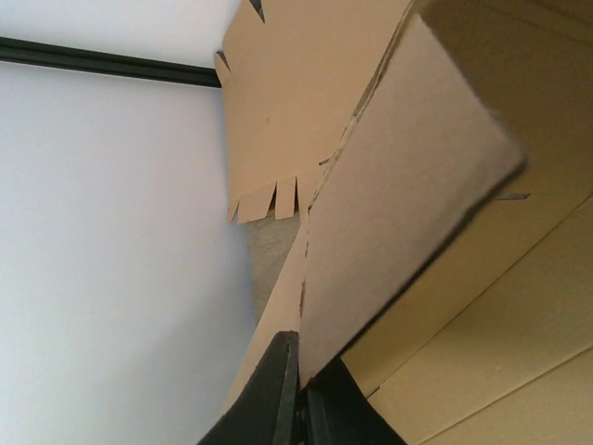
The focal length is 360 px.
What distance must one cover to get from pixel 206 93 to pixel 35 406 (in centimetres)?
66.6

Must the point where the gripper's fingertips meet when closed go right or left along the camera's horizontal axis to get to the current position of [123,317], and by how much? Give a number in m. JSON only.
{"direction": "left", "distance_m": 0.310}

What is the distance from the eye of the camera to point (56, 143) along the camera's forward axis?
0.657 m

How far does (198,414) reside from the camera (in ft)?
2.200

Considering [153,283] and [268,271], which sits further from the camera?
[153,283]

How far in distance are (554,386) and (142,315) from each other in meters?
0.629

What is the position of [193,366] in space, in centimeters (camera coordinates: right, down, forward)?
(-19.3, 27.4, 68.4)

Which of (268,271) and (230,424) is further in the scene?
(268,271)

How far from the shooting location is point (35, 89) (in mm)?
658

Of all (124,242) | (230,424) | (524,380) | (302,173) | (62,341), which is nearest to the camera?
(230,424)

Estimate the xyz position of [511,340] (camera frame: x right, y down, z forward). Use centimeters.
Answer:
(14.6, 7.9, 24.1)

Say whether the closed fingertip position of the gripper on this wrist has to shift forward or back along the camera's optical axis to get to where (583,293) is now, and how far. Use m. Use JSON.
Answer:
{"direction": "forward", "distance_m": 0.108}

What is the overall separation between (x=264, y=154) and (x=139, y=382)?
0.459 m

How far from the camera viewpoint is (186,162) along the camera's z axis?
2.492ft

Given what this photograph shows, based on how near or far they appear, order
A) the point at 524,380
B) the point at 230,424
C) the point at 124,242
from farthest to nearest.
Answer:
the point at 124,242, the point at 524,380, the point at 230,424

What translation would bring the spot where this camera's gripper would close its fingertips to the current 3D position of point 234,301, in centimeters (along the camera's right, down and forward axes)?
(-12.4, 12.9, 64.9)

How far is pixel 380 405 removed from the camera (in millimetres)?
365

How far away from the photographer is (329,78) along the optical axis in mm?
421

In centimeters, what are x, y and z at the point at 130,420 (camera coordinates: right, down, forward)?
(-28.5, 34.3, 62.0)

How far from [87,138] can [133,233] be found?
0.656 ft

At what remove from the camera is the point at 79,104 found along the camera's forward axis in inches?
27.04

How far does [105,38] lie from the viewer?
0.668 metres

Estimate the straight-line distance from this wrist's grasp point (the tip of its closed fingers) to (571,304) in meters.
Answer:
0.197

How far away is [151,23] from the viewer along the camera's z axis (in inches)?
25.43

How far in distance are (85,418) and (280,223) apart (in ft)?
1.503

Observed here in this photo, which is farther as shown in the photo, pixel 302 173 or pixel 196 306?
pixel 196 306

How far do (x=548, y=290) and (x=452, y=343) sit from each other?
88mm
